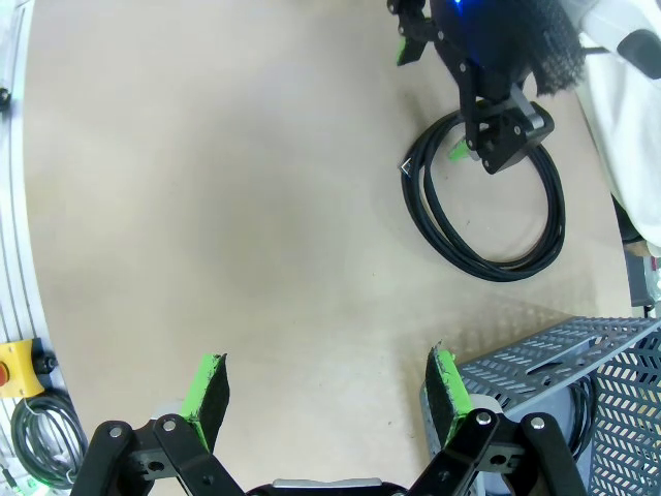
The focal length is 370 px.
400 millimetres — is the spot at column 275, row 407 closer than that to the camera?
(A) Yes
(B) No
A

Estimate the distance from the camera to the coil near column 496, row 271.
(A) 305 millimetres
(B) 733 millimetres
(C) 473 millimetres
A

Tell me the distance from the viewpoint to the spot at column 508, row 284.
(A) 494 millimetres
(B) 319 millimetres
B

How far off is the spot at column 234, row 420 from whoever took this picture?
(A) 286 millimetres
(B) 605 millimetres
A

